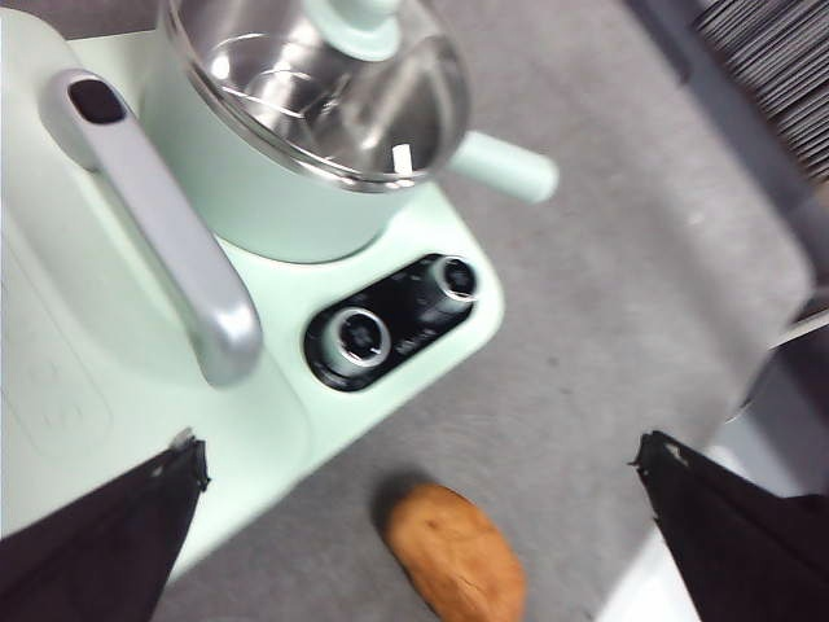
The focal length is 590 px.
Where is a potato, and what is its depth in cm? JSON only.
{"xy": [456, 556], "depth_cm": 32.6}
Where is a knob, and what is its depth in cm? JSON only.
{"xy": [355, 336], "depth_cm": 31.4}
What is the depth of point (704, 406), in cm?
56.2
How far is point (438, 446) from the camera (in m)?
0.402
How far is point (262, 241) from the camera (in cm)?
31.1
